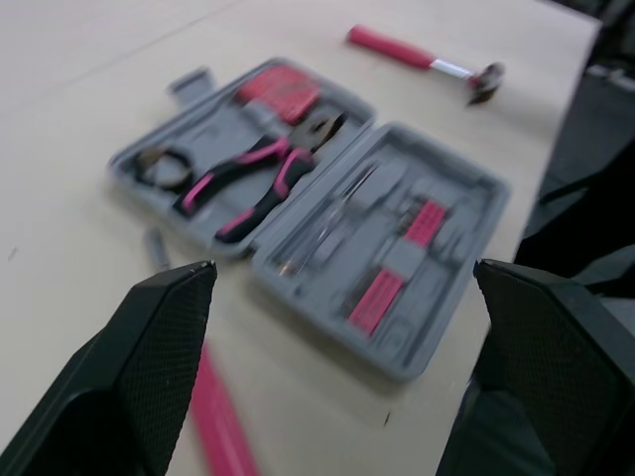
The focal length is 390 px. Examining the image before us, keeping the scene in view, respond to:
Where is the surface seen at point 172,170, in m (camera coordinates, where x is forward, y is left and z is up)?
(0.273, 0.103, 0.048)

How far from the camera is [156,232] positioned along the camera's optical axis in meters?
0.253

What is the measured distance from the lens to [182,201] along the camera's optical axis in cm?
25.1

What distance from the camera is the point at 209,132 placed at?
30.4cm

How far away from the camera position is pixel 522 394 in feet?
0.265

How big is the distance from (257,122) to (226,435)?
23.2 centimetres

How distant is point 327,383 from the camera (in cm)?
21.4

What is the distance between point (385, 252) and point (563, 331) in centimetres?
19.2

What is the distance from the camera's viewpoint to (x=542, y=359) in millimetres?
74

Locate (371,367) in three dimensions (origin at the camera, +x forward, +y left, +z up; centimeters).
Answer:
(22.1, -3.0, -7.4)

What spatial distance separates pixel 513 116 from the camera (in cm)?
40.5

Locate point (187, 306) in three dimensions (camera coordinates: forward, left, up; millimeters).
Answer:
(82, 28, -15)

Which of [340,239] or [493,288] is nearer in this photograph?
[493,288]

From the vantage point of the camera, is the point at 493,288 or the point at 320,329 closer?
the point at 493,288

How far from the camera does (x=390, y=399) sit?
0.213m

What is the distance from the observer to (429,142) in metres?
0.327

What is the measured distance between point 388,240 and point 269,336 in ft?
0.339

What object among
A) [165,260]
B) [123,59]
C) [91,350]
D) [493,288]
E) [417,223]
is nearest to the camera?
[91,350]

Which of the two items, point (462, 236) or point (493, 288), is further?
point (462, 236)

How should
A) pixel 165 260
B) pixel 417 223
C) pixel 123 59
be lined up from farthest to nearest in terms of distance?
pixel 123 59
pixel 417 223
pixel 165 260

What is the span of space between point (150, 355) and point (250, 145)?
0.257 meters

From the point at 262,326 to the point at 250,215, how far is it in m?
0.074

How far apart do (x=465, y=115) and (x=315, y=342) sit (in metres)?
0.292
